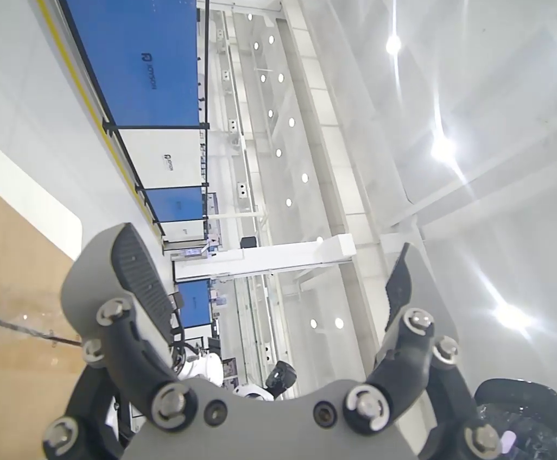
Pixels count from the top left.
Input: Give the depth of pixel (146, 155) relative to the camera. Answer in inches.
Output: Roughly 129.3 in.
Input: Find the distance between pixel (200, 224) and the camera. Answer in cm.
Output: Roughly 537.5 cm.
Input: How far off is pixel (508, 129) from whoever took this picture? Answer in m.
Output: Roughly 3.128 m.
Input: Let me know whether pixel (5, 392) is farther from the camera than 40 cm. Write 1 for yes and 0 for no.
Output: 0
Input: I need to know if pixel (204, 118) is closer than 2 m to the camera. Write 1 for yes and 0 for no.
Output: 0
